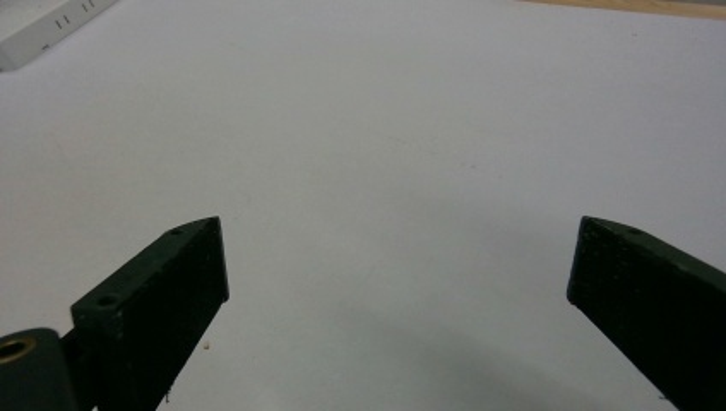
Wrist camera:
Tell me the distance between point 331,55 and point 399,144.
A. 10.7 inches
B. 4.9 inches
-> B
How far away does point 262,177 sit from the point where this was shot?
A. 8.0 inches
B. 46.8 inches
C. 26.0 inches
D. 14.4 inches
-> A
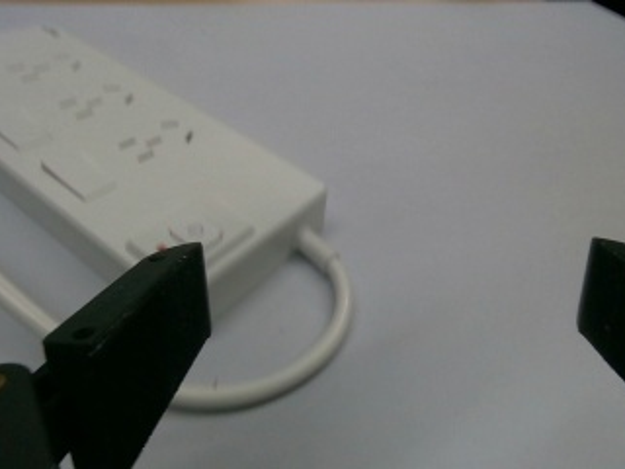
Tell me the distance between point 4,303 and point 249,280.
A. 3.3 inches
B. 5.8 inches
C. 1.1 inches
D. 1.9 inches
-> A
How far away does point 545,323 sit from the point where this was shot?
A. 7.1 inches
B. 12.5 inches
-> A
